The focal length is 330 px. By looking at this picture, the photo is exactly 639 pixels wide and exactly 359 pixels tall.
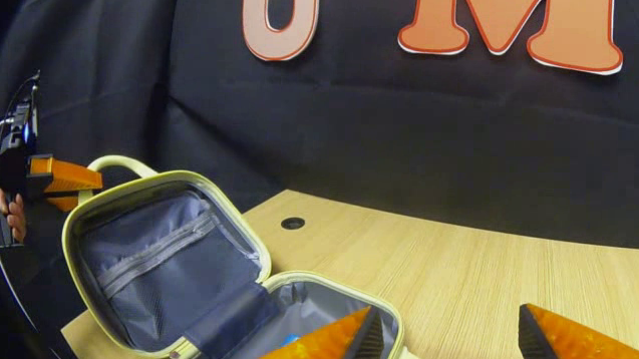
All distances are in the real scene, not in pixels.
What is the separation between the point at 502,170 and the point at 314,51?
43.6cm

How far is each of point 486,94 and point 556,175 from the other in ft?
0.665

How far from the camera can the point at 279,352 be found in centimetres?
11.1

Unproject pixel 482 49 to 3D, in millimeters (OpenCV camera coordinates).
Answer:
(230, -229, 410)

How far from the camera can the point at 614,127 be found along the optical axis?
33.4 centimetres

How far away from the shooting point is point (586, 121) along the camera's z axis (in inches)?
14.20

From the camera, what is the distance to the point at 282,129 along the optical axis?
73.2 centimetres

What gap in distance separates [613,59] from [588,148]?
0.176 meters

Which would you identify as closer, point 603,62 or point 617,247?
point 603,62

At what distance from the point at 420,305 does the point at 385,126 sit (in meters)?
0.357

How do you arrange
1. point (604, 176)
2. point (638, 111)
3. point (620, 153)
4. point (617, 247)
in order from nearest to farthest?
1. point (638, 111)
2. point (620, 153)
3. point (604, 176)
4. point (617, 247)

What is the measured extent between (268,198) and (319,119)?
13.22 inches

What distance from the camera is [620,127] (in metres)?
0.327

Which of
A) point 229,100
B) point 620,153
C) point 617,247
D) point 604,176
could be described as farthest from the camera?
point 229,100

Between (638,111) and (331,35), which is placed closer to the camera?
(638,111)

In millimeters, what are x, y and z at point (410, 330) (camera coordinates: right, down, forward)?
(108, 239, 394)

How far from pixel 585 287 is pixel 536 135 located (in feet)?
1.025

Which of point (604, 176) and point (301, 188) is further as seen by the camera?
point (301, 188)

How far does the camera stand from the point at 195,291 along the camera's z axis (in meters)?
0.455

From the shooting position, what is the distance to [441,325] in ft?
1.275

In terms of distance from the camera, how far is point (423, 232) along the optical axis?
24.39 inches

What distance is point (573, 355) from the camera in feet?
0.228

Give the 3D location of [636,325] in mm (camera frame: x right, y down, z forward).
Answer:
(430, 267, 255)
